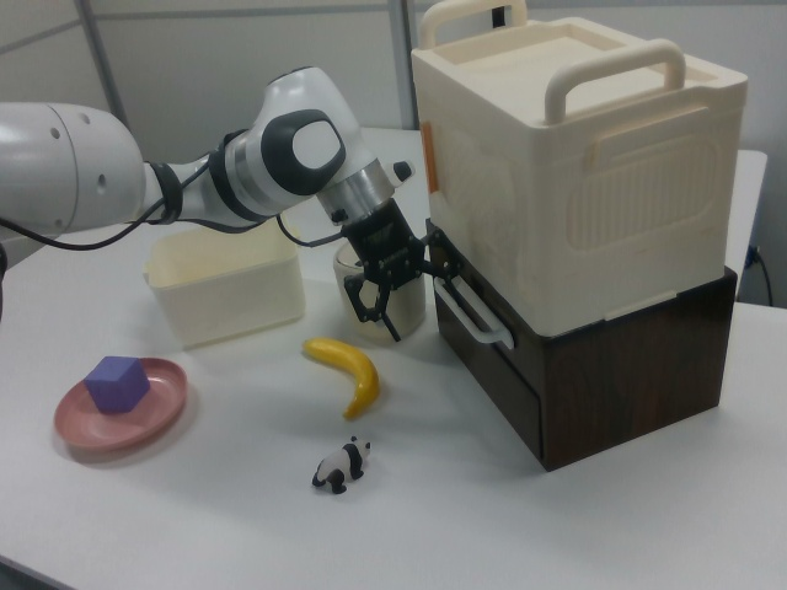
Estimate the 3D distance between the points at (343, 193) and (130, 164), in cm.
28.4
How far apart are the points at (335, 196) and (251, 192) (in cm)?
10.8
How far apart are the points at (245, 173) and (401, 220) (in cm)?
20.5
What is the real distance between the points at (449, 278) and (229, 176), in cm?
29.8
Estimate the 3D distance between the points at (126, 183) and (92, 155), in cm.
3.8
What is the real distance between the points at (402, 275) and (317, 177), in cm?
18.9
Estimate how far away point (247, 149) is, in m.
0.783
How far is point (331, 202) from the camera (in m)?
0.875
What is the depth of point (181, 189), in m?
0.811
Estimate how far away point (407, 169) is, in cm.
93.4
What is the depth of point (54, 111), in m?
0.607
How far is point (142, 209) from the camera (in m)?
0.755
